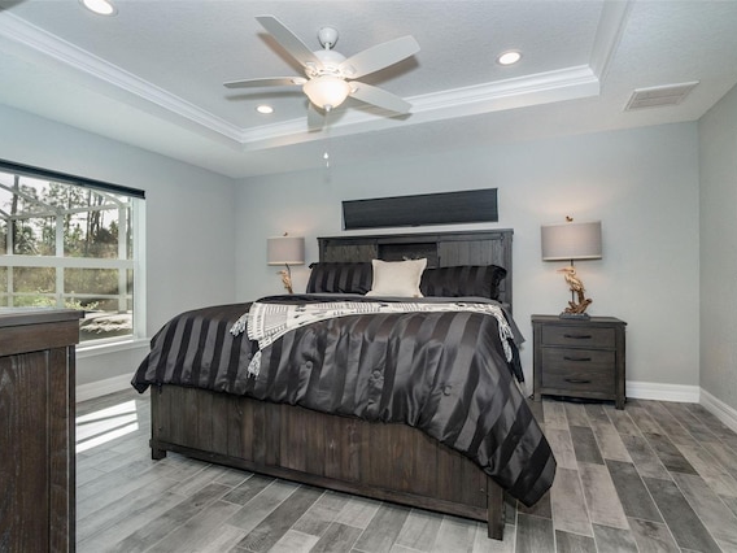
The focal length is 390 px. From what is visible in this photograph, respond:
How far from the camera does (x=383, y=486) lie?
1694 mm

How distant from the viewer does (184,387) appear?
2.10m

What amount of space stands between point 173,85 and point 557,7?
271 centimetres

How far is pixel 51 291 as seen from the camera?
324 cm

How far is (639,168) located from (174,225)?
458cm

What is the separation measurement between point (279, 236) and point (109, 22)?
8.94 ft

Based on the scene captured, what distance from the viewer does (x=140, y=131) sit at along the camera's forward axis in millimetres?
3416

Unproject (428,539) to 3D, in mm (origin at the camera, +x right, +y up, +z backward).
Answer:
(238, -1036, -1523)

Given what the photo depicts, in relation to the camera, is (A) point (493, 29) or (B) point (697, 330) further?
(B) point (697, 330)

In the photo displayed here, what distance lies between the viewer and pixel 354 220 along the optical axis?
14.6ft

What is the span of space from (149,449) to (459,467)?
187 centimetres

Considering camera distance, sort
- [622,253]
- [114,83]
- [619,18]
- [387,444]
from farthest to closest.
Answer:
[622,253]
[114,83]
[619,18]
[387,444]

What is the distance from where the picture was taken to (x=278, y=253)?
4469mm

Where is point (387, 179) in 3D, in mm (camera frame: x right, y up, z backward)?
(208, 1073, -4297)

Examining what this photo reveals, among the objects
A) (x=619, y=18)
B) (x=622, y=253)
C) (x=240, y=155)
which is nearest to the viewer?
(x=619, y=18)

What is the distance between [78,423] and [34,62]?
239 centimetres

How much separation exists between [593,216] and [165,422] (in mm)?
3701

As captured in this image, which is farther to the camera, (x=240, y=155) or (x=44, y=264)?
(x=240, y=155)

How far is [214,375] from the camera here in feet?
6.45

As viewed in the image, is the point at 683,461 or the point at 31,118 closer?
the point at 683,461

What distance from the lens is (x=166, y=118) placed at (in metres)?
3.21

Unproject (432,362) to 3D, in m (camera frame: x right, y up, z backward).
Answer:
(0.26, -0.36, -1.59)

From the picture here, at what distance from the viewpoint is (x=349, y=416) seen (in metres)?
1.71
